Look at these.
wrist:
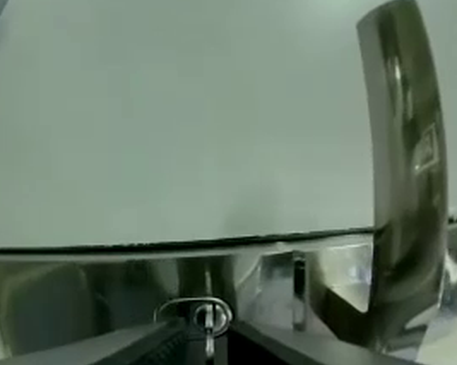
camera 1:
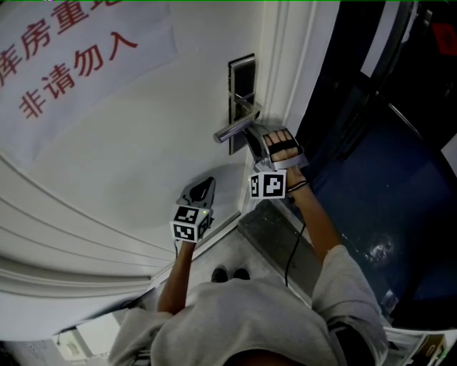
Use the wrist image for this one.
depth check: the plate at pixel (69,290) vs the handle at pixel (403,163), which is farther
the plate
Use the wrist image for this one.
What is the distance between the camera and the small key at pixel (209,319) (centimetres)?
approx. 12.7 cm
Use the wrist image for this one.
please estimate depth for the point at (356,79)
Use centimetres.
approx. 14.5 cm
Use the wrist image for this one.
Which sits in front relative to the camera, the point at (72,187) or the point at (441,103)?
the point at (441,103)
